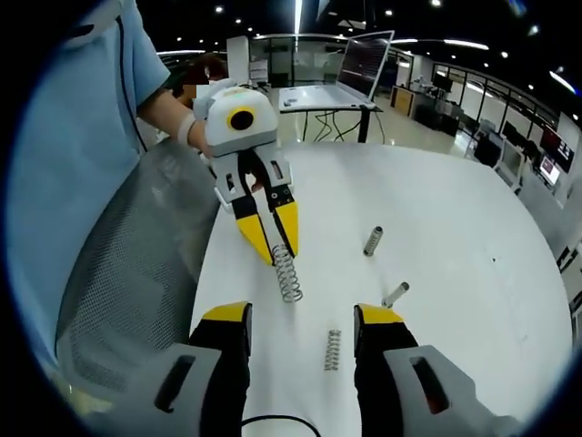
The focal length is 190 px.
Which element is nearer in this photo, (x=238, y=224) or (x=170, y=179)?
(x=238, y=224)

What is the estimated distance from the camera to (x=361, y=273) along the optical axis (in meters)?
0.266

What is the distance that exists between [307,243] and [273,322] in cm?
13.6

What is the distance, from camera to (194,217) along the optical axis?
12.62 inches

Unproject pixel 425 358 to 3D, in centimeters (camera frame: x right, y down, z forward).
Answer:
(4.7, 5.0, 4.6)

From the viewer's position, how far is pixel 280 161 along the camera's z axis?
0.197 meters

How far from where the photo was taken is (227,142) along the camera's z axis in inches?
6.95

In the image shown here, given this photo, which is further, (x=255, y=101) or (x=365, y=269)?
(x=365, y=269)

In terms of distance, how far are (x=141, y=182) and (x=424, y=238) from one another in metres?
0.498

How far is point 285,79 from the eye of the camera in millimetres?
4619

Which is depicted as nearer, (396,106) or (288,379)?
(288,379)

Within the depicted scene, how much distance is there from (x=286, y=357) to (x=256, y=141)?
249 millimetres

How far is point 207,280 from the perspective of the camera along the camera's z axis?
0.259 metres

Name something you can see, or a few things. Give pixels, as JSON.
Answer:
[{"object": "light-blue short-sleeved shirt", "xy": [63, 137]}]

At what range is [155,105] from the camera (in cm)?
21.1

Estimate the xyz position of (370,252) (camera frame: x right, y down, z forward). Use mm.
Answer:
(111, 46, 280)

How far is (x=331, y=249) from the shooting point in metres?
0.297

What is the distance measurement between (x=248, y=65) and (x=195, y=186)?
6171 millimetres
